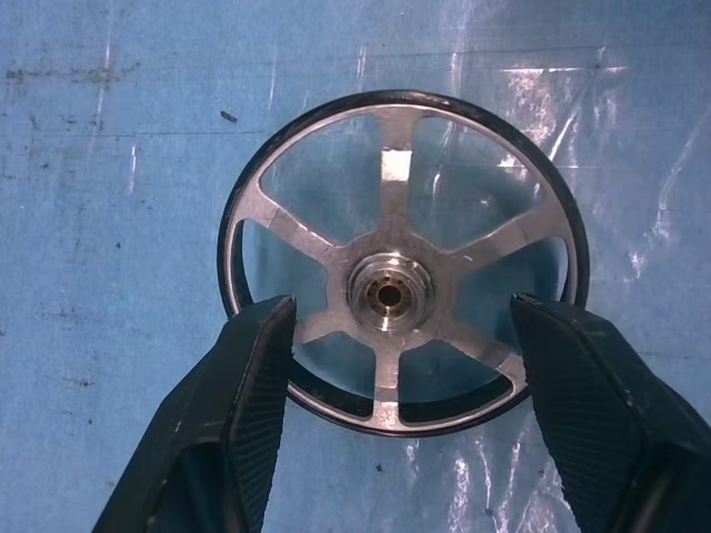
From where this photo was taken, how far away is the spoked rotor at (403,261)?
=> 9.9 centimetres.
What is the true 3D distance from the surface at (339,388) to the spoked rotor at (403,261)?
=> 5.1 centimetres.
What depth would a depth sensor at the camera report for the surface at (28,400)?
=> 16.9 centimetres.
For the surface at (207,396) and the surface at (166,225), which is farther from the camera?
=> The surface at (166,225).
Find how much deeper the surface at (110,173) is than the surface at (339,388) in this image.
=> 2.1 centimetres.
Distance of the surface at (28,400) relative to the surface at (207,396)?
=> 15.2 centimetres.
